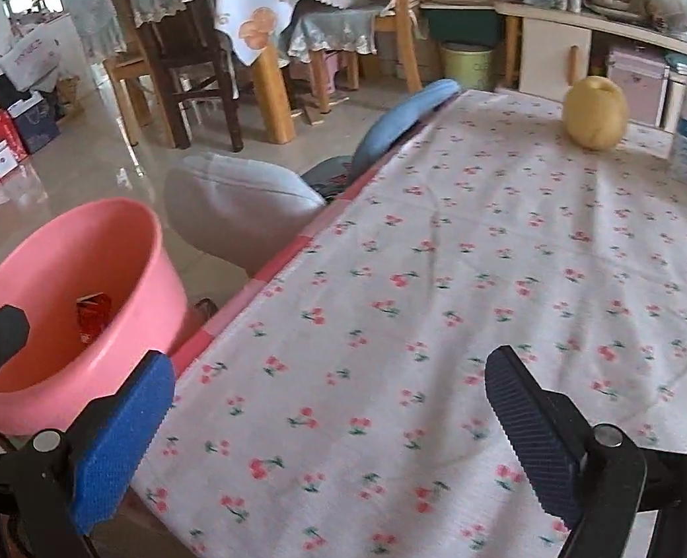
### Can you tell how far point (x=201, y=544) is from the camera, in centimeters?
Around 17.0cm.

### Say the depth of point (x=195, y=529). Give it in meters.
Around 0.175m.

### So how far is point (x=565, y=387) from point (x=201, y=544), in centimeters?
Roughly 21.5cm.

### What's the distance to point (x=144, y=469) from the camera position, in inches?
Close to 7.9in.

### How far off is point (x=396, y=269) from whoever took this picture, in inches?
Approximately 11.5in.

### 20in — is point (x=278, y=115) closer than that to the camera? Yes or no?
No.

